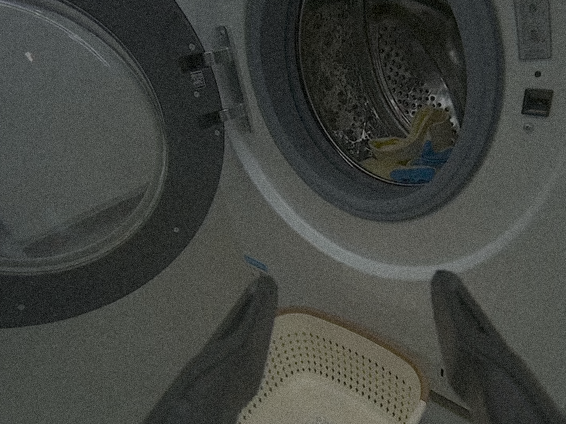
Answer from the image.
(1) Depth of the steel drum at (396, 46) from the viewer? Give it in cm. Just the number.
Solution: 67.6
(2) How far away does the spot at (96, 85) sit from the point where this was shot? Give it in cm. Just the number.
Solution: 47.1
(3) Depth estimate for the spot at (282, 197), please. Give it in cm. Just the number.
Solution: 63.3
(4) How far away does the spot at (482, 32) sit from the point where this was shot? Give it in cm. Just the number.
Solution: 30.2
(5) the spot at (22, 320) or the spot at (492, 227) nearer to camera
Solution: spot at (492, 227)
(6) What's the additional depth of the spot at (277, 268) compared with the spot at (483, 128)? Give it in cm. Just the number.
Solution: 38.6
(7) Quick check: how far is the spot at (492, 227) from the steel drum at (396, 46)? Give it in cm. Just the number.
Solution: 42.9
